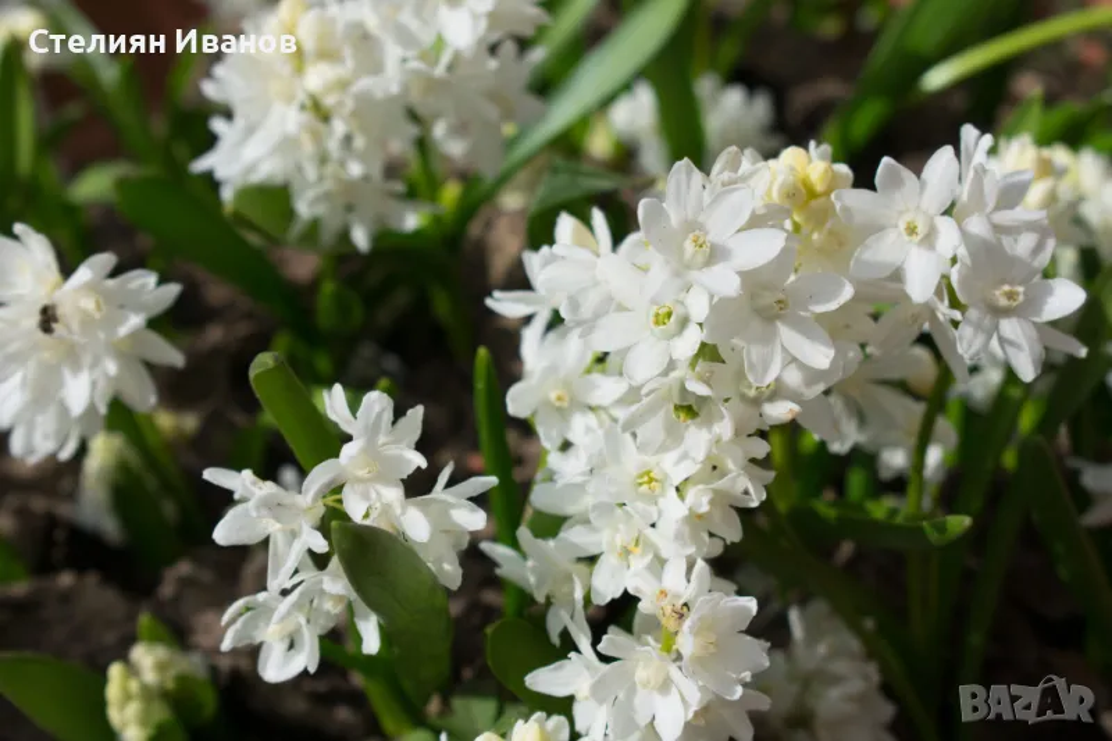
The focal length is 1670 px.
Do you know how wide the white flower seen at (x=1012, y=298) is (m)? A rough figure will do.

0.02 m

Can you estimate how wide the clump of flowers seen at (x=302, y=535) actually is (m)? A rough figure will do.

0.04 m

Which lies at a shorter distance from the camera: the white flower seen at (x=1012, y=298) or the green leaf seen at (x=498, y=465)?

the white flower

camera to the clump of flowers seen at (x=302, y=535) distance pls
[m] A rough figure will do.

0.21 m

